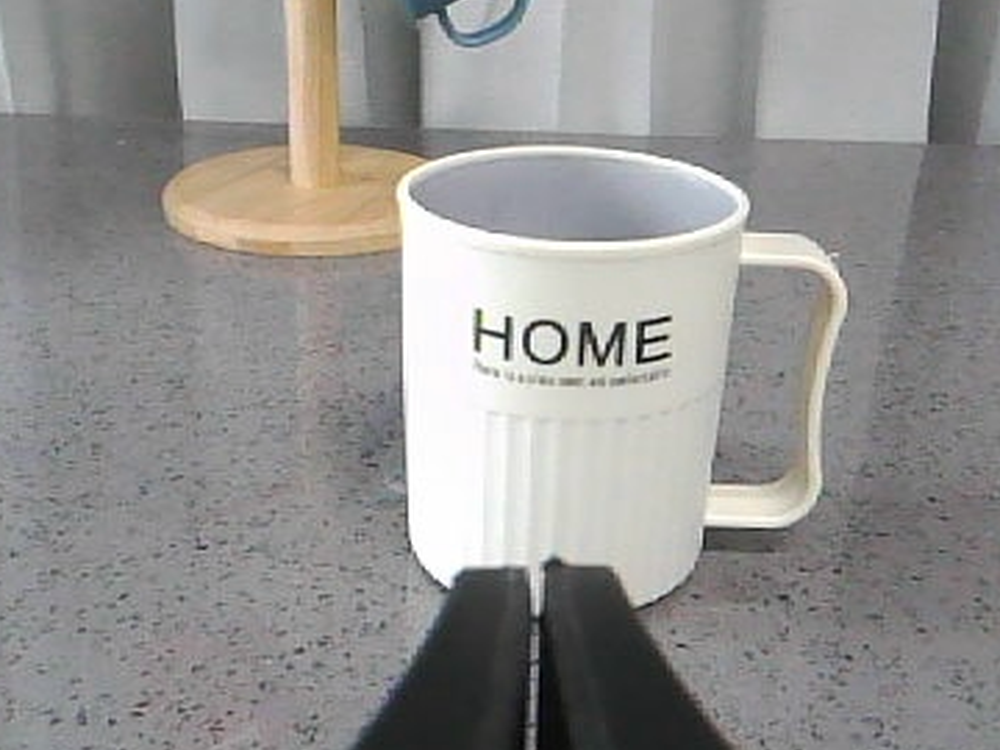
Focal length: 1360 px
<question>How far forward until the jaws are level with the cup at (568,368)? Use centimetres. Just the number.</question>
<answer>18</answer>
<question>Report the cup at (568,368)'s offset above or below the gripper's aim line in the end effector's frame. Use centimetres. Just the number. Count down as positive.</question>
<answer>4</answer>
